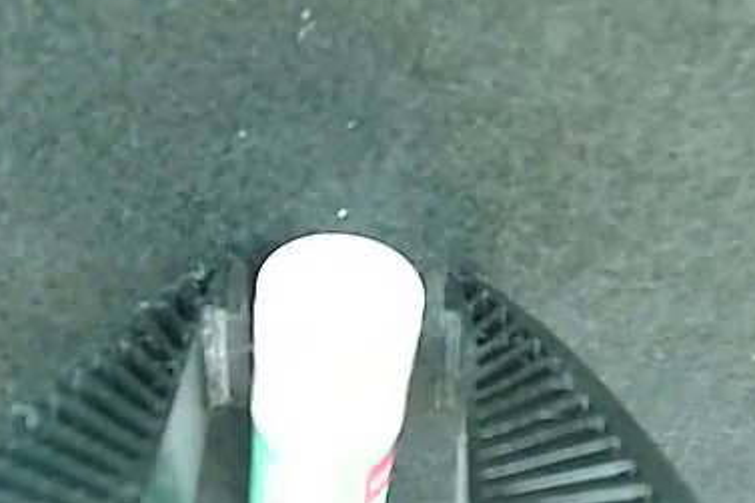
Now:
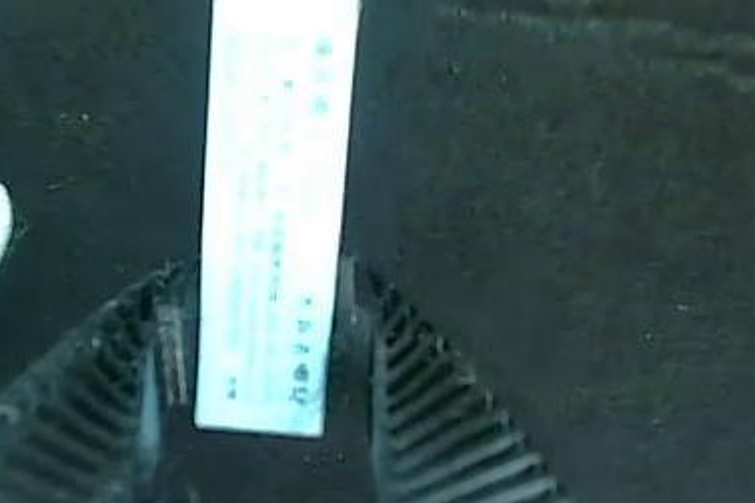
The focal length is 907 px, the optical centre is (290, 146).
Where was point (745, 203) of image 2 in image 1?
out of view
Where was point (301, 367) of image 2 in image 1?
moved
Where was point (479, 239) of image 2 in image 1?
[595, 210]
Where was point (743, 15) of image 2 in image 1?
out of view
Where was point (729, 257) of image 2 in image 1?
out of view
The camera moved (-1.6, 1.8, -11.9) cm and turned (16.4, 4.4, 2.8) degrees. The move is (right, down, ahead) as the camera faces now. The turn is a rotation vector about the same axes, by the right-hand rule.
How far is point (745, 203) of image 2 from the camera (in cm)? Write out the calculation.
Match in image 1: out of view, so can't triangulate
Depth by eye ~ 23.5 cm
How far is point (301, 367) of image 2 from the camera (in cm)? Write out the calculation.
Match in image 1: it moved, so can't triangulate
Depth by eye ~ 13.1 cm
